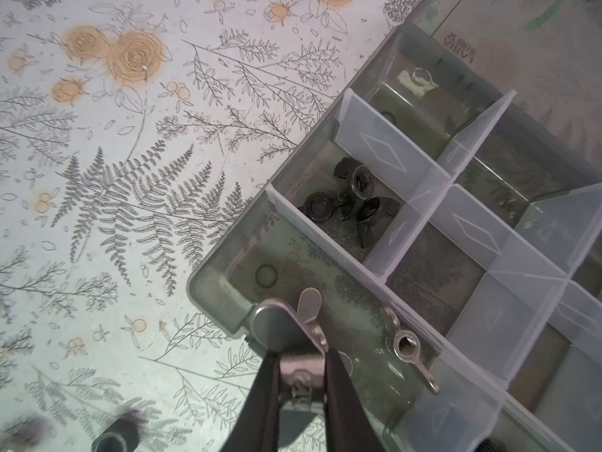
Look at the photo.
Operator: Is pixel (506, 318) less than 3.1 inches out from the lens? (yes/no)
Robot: no
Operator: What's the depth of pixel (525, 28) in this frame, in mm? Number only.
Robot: 210
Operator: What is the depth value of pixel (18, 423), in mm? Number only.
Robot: 166
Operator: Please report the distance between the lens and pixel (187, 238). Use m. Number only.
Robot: 0.182
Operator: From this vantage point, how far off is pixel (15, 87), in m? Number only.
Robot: 0.192
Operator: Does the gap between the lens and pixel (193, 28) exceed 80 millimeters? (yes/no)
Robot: yes
